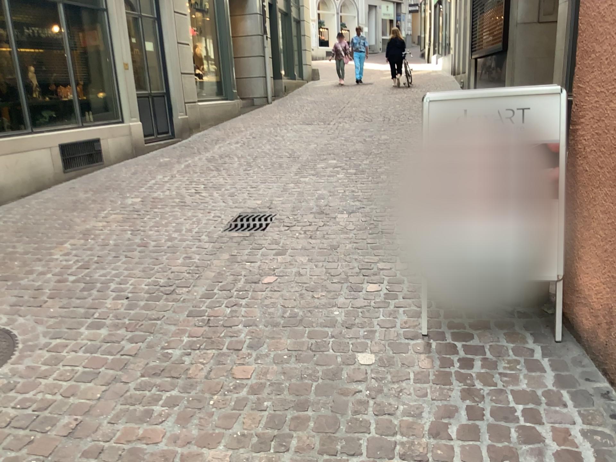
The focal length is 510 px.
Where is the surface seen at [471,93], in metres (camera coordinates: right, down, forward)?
(0.78, -0.63, 2.36)

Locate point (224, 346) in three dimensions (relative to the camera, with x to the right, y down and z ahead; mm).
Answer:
(-398, 580, 2568)

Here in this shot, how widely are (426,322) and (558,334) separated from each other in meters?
0.60

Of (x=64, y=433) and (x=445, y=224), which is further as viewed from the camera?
(x=445, y=224)

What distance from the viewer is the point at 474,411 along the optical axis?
1970mm

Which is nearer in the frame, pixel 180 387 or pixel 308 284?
pixel 180 387

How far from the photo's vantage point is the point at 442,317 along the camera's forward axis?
8.59ft

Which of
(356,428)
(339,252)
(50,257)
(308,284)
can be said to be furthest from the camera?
(50,257)

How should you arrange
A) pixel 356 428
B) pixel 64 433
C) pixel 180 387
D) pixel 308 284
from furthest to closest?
pixel 308 284 → pixel 180 387 → pixel 64 433 → pixel 356 428

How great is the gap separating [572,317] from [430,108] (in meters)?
1.16

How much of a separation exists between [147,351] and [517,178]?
6.52 ft

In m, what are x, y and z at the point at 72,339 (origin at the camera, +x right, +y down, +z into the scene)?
(-1.23, 0.58, 2.73)

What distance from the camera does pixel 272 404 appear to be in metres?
2.12

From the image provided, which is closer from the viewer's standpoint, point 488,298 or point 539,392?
point 539,392

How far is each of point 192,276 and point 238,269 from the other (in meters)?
0.30

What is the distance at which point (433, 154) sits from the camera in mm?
2445

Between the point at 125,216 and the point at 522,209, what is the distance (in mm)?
3476

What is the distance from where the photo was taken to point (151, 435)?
2.01 meters

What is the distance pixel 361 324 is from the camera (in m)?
2.64

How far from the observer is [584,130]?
2156 millimetres

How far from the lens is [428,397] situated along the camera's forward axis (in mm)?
2072

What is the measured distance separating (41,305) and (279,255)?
5.04ft

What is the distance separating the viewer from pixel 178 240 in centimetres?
400
